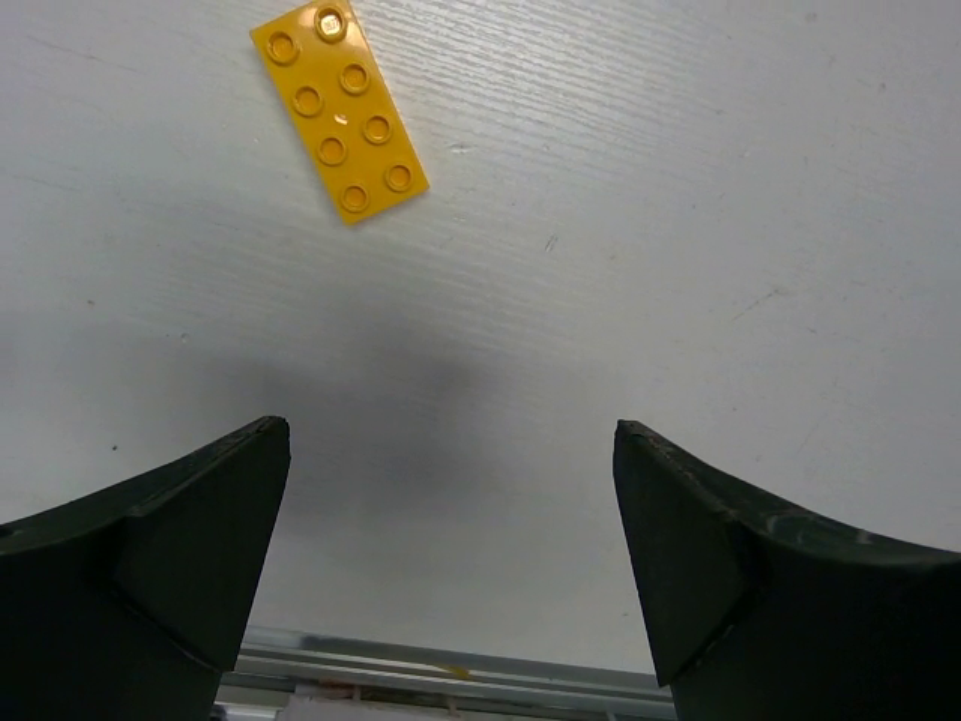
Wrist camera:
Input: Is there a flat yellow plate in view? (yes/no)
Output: yes
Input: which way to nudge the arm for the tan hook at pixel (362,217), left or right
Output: I don't see a tan hook.
